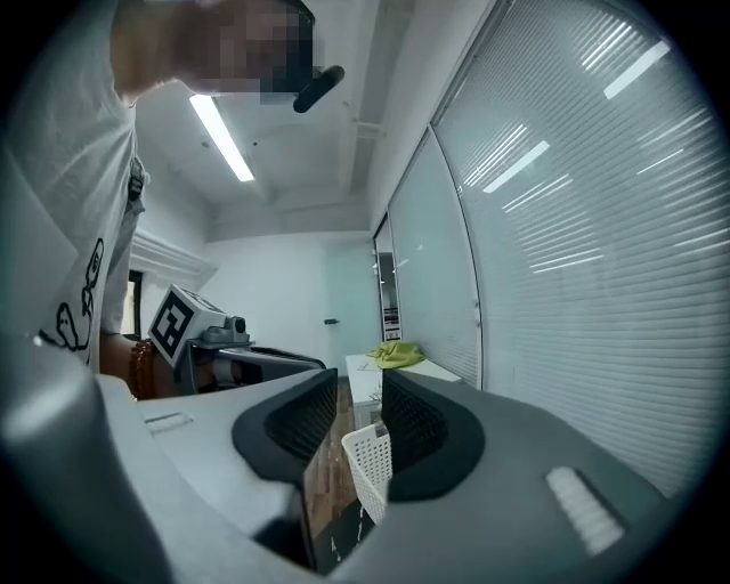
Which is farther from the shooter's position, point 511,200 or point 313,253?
point 313,253

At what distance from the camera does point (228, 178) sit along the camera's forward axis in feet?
6.82

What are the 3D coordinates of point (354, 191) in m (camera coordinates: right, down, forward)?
(-0.175, -1.819, 2.959)

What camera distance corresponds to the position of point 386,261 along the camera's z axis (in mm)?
2768

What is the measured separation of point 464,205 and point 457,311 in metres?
0.58

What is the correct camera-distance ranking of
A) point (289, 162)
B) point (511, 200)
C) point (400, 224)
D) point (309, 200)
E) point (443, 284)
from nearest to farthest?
1. point (511, 200)
2. point (443, 284)
3. point (400, 224)
4. point (289, 162)
5. point (309, 200)

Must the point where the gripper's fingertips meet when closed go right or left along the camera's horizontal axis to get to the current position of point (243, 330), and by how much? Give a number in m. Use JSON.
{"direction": "left", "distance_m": 0.156}

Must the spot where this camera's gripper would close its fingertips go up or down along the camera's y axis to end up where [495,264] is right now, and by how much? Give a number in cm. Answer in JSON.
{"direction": "up", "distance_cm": 15.8}

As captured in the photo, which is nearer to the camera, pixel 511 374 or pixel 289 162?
pixel 511 374

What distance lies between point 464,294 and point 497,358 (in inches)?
13.99

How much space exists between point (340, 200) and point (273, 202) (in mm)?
1248

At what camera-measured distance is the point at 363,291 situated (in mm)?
2730

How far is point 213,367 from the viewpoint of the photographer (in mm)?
127

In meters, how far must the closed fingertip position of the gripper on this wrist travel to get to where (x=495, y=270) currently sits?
0.79

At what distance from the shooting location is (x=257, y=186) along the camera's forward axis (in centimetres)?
229.4

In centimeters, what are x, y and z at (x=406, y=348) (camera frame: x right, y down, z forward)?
(32.8, 45.8, 124.8)

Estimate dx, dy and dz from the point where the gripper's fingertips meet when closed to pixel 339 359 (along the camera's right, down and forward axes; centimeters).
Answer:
(-37.4, 107.6, 247.5)

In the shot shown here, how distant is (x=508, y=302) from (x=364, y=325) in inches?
88.07

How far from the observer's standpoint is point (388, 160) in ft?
5.53

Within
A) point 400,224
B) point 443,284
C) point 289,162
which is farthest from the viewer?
point 289,162

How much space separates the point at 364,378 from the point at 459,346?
0.62 m

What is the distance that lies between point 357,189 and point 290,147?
1.41 m

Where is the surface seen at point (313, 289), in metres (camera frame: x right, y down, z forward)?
(-0.796, 0.012, 2.652)

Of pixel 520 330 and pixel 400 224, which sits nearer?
pixel 520 330

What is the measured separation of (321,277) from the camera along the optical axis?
2.69 m

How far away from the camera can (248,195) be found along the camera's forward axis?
258.3 cm

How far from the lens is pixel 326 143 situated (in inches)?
76.78
